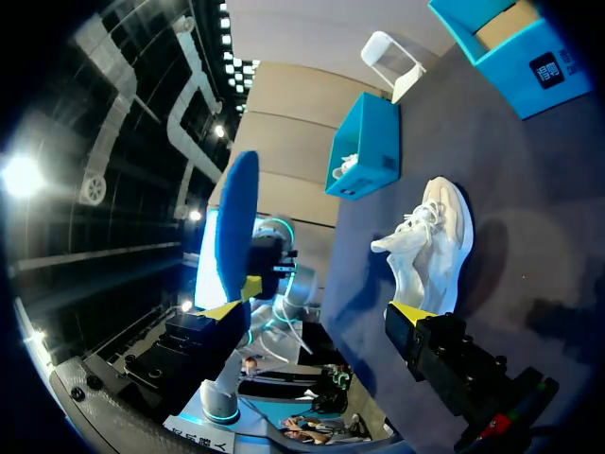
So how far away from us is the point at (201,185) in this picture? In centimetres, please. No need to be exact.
About 522 centimetres.
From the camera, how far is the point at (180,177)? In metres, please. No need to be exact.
About 4.42 metres.
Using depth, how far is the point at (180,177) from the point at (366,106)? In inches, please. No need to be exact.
About 222 inches.
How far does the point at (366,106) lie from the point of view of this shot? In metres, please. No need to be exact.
About 0.53 metres.
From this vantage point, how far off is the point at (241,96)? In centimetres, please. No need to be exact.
About 456 centimetres.
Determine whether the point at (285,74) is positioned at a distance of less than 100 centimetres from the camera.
No.
